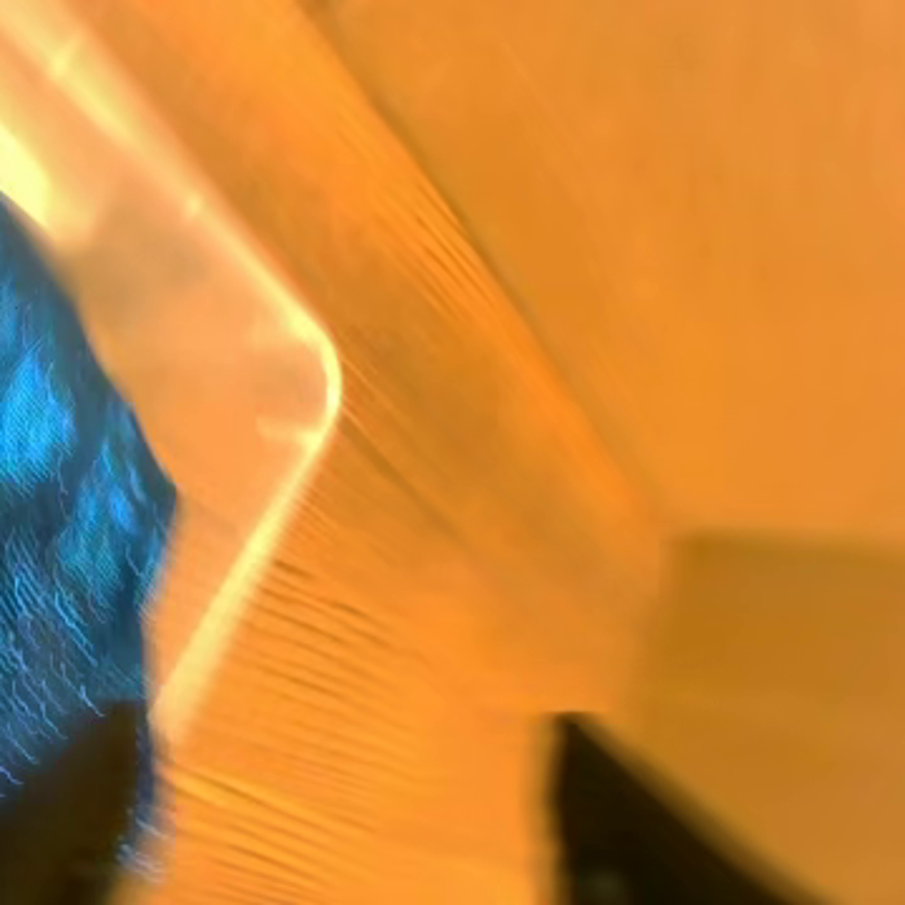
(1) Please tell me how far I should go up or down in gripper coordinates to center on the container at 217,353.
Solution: Down by 6.5 centimeters
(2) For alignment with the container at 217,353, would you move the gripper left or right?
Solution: Left
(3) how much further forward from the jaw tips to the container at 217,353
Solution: Approx. 32.5 centimeters
